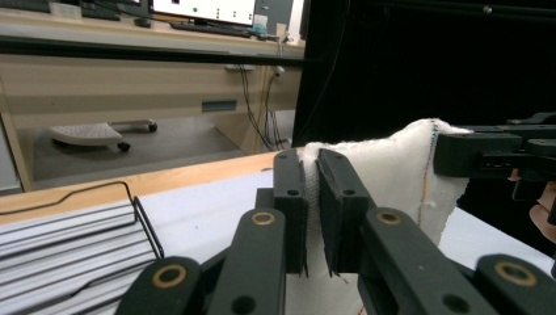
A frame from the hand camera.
The z-distance from the camera to the spot at pixel (22, 211) is 0.378 m.
From the spot at pixel (213, 54) to the spot at pixel (22, 211) it is 0.883 m.
The z-distance from the camera to the spot at pixel (91, 131) is 1.624 m.
Comparing the spot at pixel (164, 246) and the spot at pixel (213, 54), the smaller distance from the camera belongs to the spot at pixel (164, 246).
The straight-line distance between the spot at pixel (91, 131) and the spot at pixel (279, 211) is 1.893 m.
The range from the camera to the spot at pixel (519, 253) is 0.440 m.
